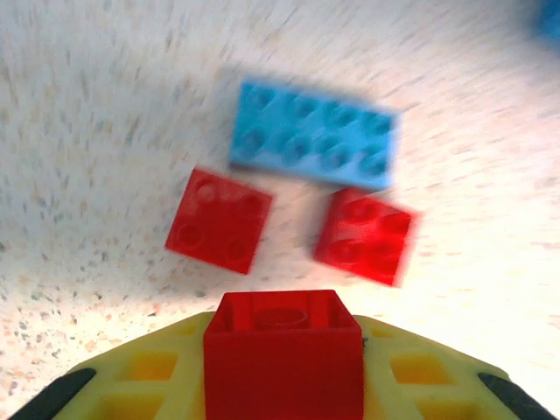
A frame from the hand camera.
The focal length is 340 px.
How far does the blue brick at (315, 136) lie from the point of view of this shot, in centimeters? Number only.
12.9
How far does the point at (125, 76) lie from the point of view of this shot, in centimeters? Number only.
13.7
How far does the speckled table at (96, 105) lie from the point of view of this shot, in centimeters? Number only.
13.5
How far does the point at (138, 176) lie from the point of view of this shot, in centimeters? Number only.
13.6
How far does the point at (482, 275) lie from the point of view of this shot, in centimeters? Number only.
16.1
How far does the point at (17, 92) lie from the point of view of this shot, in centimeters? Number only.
13.0
